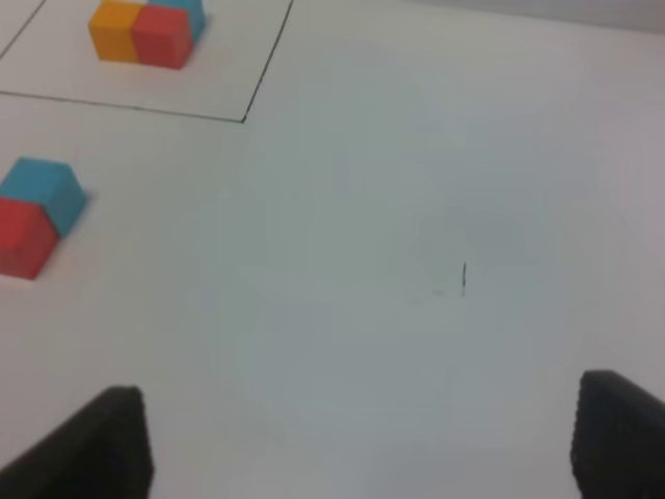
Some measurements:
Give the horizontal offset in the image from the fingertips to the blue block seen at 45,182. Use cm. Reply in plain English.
Best guess: 20.3 cm left.
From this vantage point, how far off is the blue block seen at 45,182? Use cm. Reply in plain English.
46.6 cm from the camera.
